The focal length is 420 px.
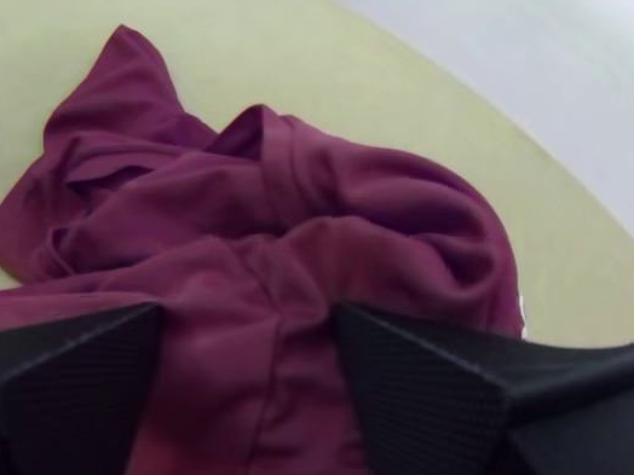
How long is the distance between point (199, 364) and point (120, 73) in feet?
0.77

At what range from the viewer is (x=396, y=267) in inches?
4.29

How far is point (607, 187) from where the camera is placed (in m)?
0.40

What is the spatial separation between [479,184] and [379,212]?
0.700ft

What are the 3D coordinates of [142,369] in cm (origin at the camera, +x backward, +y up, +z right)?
(-8.9, -3.2, -4.0)

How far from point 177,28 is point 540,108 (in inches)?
16.12

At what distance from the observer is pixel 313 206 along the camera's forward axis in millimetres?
128

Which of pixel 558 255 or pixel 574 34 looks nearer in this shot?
pixel 558 255

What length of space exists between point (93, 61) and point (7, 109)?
0.288 ft

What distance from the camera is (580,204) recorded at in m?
0.33

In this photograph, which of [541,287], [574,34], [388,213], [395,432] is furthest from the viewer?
[574,34]

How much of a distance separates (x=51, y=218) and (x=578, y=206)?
398 millimetres

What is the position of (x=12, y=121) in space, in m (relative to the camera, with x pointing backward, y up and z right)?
(-0.232, 0.082, -0.217)

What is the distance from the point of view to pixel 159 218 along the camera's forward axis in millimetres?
133

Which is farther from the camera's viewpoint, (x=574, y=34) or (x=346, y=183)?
(x=574, y=34)

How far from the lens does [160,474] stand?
11.8 centimetres

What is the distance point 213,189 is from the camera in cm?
13.1

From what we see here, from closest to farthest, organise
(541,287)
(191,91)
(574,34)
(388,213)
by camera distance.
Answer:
(388,213)
(541,287)
(191,91)
(574,34)

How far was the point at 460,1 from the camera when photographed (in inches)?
16.90

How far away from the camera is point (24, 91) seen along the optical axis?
0.25 meters

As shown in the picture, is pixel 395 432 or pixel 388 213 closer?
pixel 395 432

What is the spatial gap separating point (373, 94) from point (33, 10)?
380 millimetres

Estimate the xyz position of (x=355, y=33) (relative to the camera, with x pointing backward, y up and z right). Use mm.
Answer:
(-409, 218, 47)
